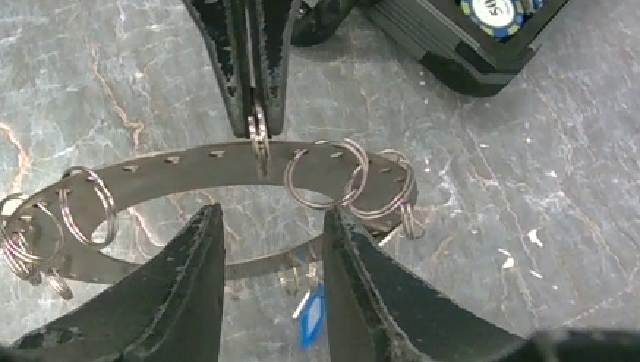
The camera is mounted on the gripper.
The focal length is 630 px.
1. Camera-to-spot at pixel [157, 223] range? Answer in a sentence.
In this image, the depth of the spot at pixel [157, 223] is roughly 34.8 cm.
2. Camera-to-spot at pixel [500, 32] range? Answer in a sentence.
In this image, the depth of the spot at pixel [500, 32] is roughly 37.6 cm.
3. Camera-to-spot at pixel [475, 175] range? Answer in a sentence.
In this image, the depth of the spot at pixel [475, 175] is roughly 39.9 cm.
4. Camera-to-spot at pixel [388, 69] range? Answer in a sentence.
In this image, the depth of the spot at pixel [388, 69] is roughly 41.3 cm.
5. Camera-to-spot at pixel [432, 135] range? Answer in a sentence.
In this image, the depth of the spot at pixel [432, 135] is roughly 40.3 cm.
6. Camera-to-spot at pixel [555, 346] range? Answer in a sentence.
In this image, the depth of the spot at pixel [555, 346] is roughly 3.5 cm.
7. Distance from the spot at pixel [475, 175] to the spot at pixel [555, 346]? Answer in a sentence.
distance from the spot at pixel [555, 346] to the spot at pixel [475, 175] is roughly 37.3 cm
